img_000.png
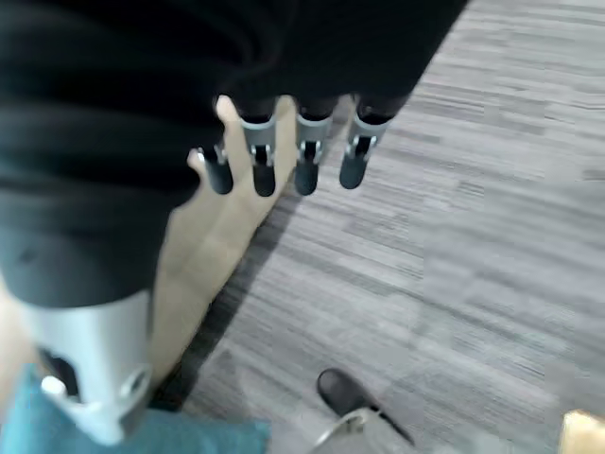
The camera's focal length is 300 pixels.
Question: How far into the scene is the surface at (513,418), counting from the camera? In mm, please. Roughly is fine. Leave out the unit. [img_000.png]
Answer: 493

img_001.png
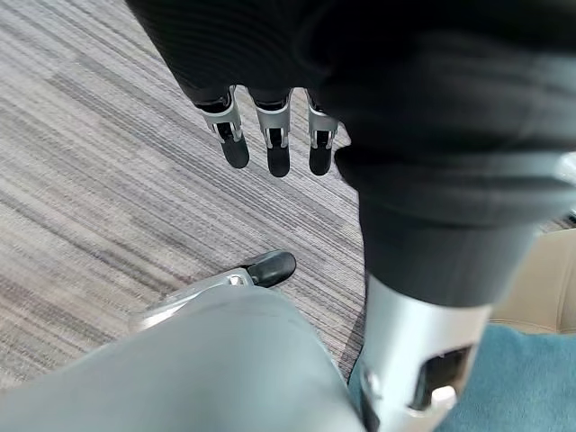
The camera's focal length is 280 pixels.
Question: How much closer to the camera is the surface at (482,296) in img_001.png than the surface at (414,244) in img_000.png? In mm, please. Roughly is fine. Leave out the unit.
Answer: 600

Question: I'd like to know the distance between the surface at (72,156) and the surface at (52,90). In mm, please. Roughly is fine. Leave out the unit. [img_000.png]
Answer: 10

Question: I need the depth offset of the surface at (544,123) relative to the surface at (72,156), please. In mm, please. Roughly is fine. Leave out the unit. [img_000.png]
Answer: 667

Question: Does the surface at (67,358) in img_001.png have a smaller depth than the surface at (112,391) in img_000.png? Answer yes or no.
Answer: No

